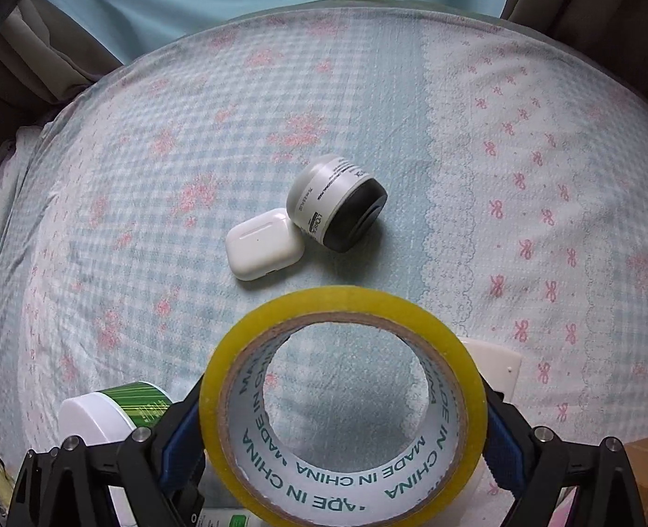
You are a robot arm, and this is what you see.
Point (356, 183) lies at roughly 6.4 in from the camera.
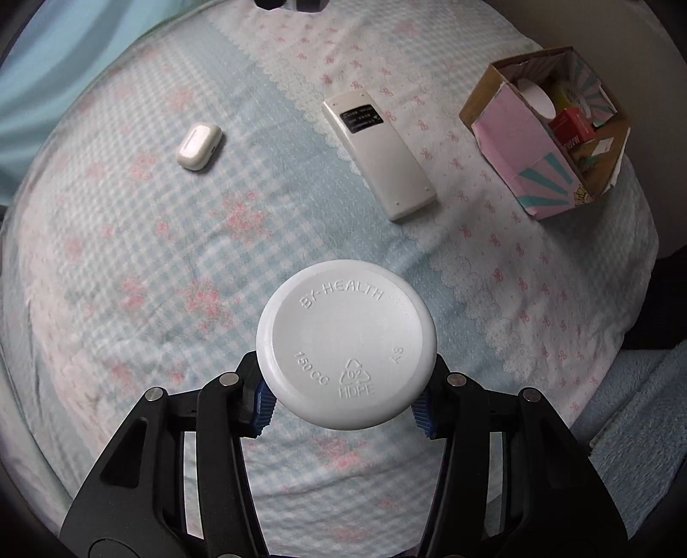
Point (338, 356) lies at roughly 2.8 in from the camera.
